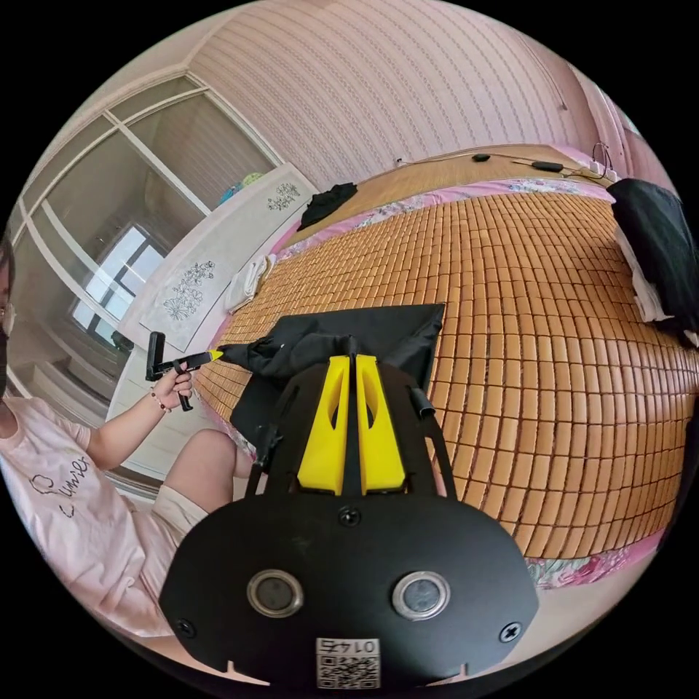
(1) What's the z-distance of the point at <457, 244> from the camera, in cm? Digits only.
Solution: 40.4
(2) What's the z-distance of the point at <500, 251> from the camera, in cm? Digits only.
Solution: 32.5
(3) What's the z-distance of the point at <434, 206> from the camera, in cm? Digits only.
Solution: 55.4
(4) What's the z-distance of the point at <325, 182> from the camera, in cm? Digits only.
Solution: 147.5
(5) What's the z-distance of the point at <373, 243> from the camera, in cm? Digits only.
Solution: 61.0
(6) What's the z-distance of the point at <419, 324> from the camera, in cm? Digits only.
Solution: 35.1
